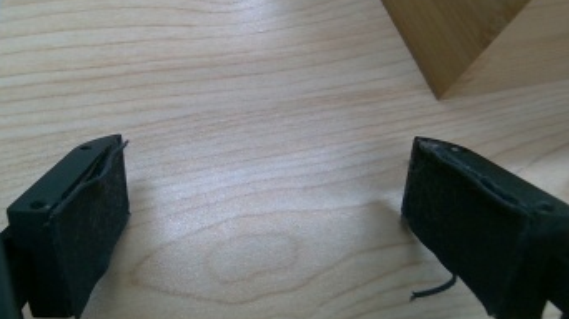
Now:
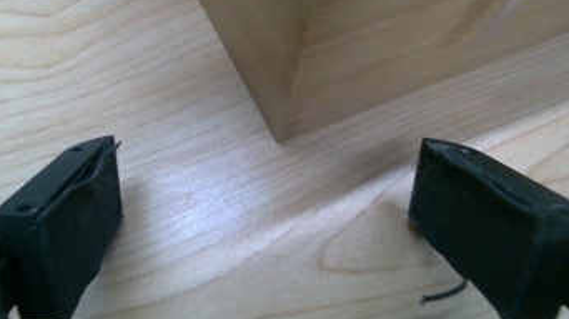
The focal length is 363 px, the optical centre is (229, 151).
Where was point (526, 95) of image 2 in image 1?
out of view
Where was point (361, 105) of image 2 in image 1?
[524, 79]
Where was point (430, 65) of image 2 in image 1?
out of view
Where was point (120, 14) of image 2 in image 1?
out of view
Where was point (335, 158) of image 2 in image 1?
[491, 123]
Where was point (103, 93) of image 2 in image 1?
[278, 34]
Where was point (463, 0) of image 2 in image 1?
out of view
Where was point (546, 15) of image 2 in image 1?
out of view
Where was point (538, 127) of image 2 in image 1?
out of view
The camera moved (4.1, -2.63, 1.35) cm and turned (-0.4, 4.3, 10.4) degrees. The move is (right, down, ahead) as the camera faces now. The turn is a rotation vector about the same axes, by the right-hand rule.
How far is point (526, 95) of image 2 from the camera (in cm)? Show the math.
In image 1: out of view, so can't triangulate
Depth ~ 11.8 cm
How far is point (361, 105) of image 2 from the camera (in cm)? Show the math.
In image 1: (524, 79)
Lens distortion: small
Corrected for the turn = (524, 79) rotated by (0.4, -4.3, -10.4) degrees = (465, 33)
Shift in x = 465 - 361 = 104 px
Pixels from centre = 465 - 229 = 236 px
Depth = (focal length * move right - pixels from centre * move ahead) / shift = (363 * 4.1 - 236 * 1.35) / 104 = (1488.3 - 318.6) / 104 = 1169.7 / 104 = 11.2 cm
